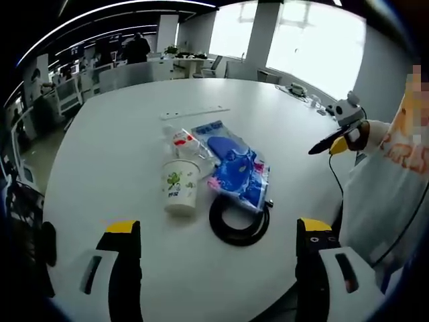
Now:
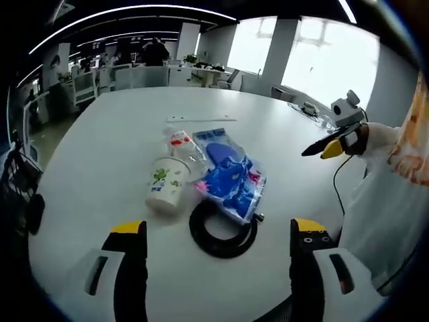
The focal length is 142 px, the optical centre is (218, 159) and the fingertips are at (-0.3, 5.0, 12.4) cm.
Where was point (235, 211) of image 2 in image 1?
[248, 202]
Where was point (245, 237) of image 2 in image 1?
[260, 224]
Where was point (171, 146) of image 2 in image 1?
[174, 146]
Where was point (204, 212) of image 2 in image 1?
[220, 206]
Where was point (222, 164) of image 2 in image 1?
[227, 158]
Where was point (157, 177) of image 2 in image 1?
[171, 182]
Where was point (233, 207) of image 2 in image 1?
[246, 198]
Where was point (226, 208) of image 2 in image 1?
[241, 201]
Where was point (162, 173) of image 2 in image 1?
[175, 177]
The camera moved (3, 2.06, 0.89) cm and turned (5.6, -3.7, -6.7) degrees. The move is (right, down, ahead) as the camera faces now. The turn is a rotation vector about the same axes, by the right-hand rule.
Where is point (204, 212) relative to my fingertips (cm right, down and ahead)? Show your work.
In image 1: (220, 206)
Lens distortion: small
Without the rotation = (220, 206) rotated by (-5.6, 3.7, 6.7) degrees = (223, 222)
Shift in x = 223 − 204 = 19 px
Pixels from centre = 223 − 218 = 5 px
Depth = (focal length × move right − pixels from centre × move ahead) ÷ shift = (142 × 3 − 5 × 0.89) ÷ 19 = (426 − 4.45) ÷ 19 = 421.55 ÷ 19 = 22.2 cm
Right of the camera ≈ -2.4 cm
Down from the camera ≈ 8.8 cm
From the fingertips = (right, down, depth) − fingertips = (-2.4, 8.8, 22.2) − (-0.3, 5.0, 12.4) = (-2.1, 3.8, 9.8) cm
Between the fingers? no
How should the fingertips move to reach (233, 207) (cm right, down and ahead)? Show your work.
In image 1: (246, 198)
Lens distortion: small
Without the rotation = (246, 198) rotated by (-5.6, 3.7, 6.7) degrees = (251, 218)
Shift in x = 251 − 233 = 18 px
Pixels from centre = 251 − 218 = 33 px
Depth = (focal length × move right − pixels from centre × move ahead) ÷ shift = (142 × 3 − 33 × 0.89) ÷ 18 = (426 − 29.37) ÷ 18 = 396.63 ÷ 18 = 22.0 cm
Right of the camera ≈ 2.4 cm
Down from the camera ≈ 7.9 cm
From the fingertips = (right, down, depth) − fingertips = (2.4, 7.9, 22.0) − (-0.3, 5.0, 12.4) = (2.7, 2.9, 9.6) cm
Between the fingers? no
